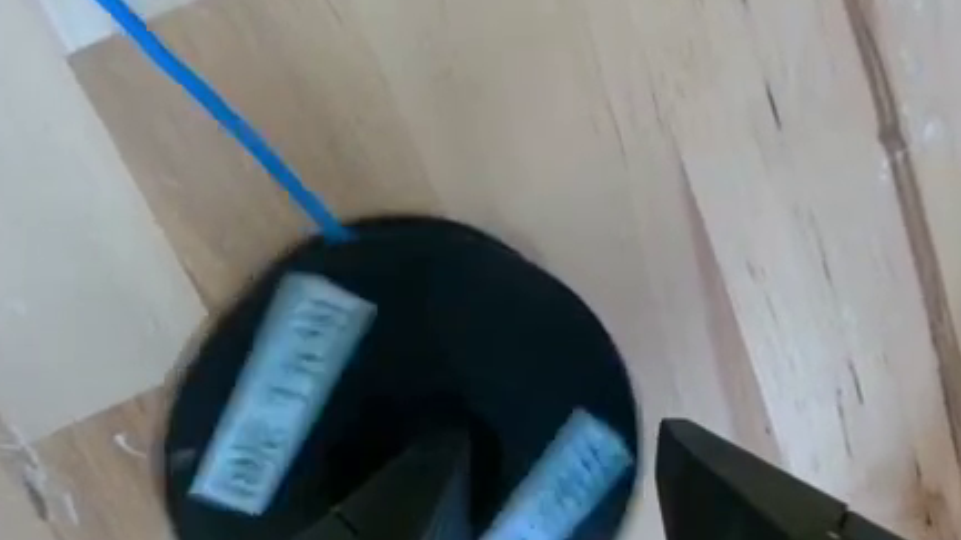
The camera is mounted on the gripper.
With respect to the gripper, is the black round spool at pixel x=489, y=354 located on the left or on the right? Left
